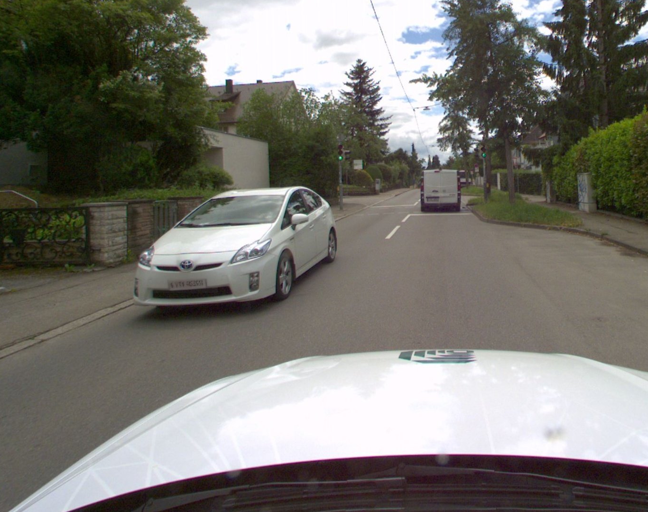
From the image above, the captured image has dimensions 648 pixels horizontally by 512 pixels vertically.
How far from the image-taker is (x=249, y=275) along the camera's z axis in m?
6.50

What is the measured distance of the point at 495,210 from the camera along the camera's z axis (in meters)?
15.1

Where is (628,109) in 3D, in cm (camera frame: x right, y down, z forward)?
(1459, -672, 1882)

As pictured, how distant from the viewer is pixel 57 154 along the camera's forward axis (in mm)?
17165

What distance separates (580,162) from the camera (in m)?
16.0

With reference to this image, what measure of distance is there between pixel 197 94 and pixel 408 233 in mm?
8185

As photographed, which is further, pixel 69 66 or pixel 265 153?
pixel 265 153

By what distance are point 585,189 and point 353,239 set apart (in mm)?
9401

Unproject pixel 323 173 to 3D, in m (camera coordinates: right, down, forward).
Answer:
(0.14, -4.68, 26.86)

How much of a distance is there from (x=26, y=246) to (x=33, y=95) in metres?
6.45

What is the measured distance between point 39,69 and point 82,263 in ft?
26.4

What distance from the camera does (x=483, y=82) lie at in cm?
1704

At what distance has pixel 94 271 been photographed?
9.47 metres

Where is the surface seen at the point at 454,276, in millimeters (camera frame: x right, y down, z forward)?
(2040, 341, 7013)

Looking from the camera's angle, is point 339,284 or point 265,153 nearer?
point 339,284

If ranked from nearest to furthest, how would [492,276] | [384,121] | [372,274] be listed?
[492,276] < [372,274] < [384,121]

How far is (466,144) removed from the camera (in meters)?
38.5

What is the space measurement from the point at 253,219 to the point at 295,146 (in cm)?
2045

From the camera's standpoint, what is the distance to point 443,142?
134ft

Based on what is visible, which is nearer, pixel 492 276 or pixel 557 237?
pixel 492 276

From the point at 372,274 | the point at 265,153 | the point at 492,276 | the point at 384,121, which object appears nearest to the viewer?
the point at 492,276

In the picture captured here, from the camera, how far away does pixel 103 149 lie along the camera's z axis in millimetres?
15881

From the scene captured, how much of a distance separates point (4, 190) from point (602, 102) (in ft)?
72.4
